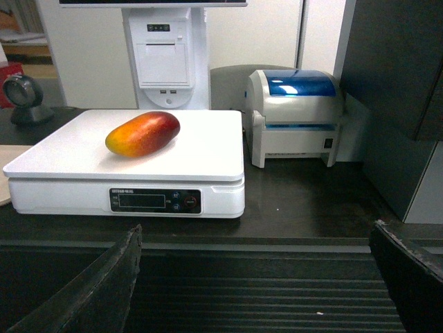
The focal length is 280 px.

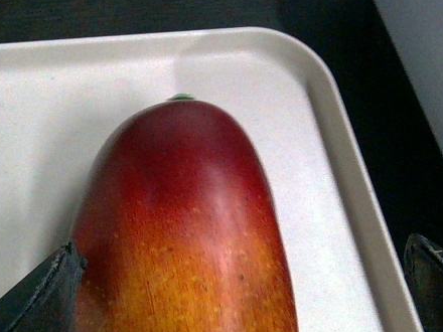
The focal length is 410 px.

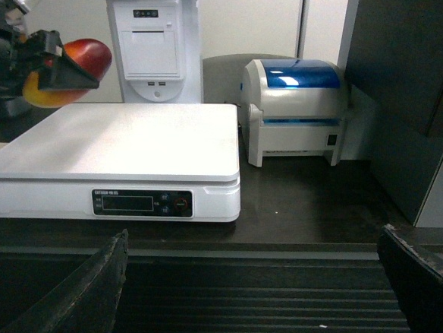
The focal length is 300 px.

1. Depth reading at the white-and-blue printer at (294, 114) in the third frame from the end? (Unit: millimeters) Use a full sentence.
The white-and-blue printer at (294, 114) in the third frame from the end appears at a camera distance of 514 mm.
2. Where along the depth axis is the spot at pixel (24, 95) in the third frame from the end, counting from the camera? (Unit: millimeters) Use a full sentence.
The range from the camera to the spot at pixel (24, 95) in the third frame from the end is 758 mm.
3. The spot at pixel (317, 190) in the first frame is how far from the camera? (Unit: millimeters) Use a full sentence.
The spot at pixel (317, 190) in the first frame appears at a camera distance of 509 mm.
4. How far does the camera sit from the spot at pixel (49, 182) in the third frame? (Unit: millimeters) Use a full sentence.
The spot at pixel (49, 182) in the third frame is at a depth of 395 mm.
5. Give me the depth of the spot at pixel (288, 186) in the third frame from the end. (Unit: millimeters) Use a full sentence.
From the lens, the spot at pixel (288, 186) in the third frame from the end is about 519 mm away.
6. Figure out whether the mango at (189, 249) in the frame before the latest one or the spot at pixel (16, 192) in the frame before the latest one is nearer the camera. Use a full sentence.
The spot at pixel (16, 192) in the frame before the latest one and the mango at (189, 249) in the frame before the latest one differ in depth, and the closer of them is the mango at (189, 249) in the frame before the latest one.
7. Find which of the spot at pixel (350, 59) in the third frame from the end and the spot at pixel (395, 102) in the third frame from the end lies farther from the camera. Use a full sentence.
Comparing how far the spot at pixel (350, 59) in the third frame from the end and the spot at pixel (395, 102) in the third frame from the end are from the camera, the farther is the spot at pixel (350, 59) in the third frame from the end.
